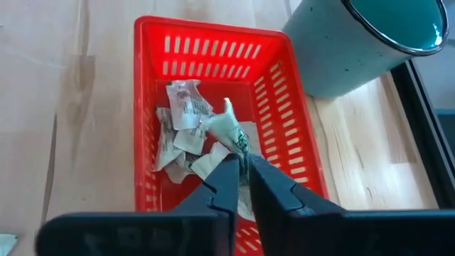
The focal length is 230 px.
* **measured fingertip distance to the red basket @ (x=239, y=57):** 11 cm
